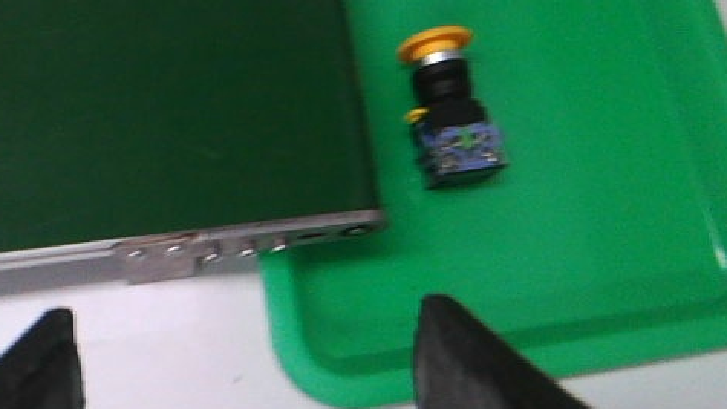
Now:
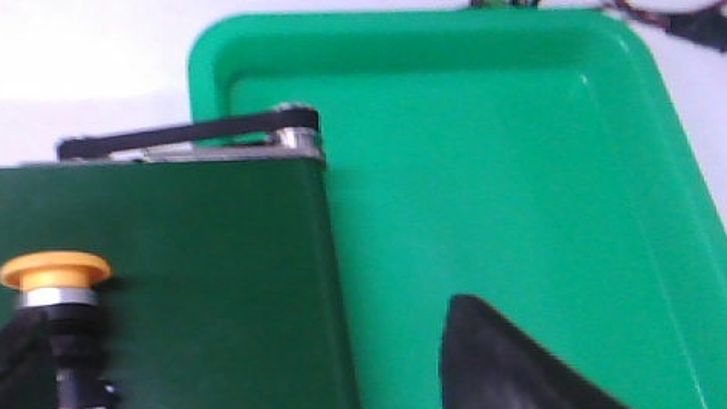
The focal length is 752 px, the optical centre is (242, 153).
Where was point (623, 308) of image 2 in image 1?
[616, 53]
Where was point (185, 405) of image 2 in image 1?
[222, 109]
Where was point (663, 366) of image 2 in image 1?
[652, 99]
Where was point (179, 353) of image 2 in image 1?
[214, 71]
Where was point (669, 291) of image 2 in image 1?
[659, 36]
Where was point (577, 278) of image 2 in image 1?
[574, 30]
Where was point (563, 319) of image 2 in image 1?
[560, 65]
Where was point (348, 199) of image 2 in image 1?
out of view
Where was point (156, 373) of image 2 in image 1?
[196, 87]
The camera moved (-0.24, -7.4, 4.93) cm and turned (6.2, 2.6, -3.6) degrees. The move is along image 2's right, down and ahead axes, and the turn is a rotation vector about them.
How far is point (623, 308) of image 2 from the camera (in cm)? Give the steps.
Match in image 1: (616, 53)
Lens distortion: small
Without the rotation = (616, 53) rotated by (-6.2, -2.6, 3.6) degrees = (575, 158)
Disparity in y = 158 - 308 = -150 px
Pixels from centre = 158 - 153 = 5 px
Depth = (focal length · move down - pixels from centre · move ahead) / disparity = (752 · (-7.4) - 5 · 4.93) / (-150) = (-5564.8 - 24.65) / (-150) = -5589.45 / (-150) = 37.3 cm
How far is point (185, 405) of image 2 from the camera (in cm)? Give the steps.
Match in image 1: (222, 109)
Lens distortion: small
Without the rotation = (222, 109) rotated by (-6.2, -2.6, 3.6) degrees = (188, 188)
Disparity in y = 188 - 405 = -217 px
Pixels from centre = 188 - 153 = 35 px
Depth = (focal length · move down - pixels from centre · move ahead) / disparity = (752 · (-7.4) - 35 · 4.93) / (-217) = (-5564.8 - 172.55) / (-217) = -5737.35 / (-217) = 26.4 cm
